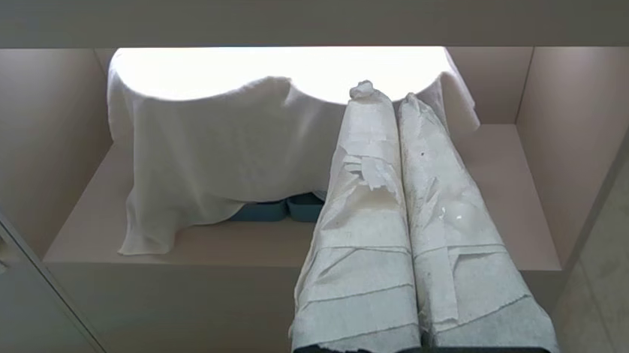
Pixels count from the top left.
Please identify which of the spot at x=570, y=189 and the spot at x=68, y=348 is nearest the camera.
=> spot at x=570, y=189
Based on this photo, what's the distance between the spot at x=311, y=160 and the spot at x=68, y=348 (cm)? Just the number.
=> 70.4
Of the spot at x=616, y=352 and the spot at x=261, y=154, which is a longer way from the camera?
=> spot at x=616, y=352
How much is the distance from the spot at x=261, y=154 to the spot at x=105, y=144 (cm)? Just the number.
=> 41.7
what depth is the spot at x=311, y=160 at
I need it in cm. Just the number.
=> 72.5
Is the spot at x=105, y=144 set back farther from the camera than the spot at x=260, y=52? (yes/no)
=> Yes
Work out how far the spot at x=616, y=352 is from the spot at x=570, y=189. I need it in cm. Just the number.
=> 57.8
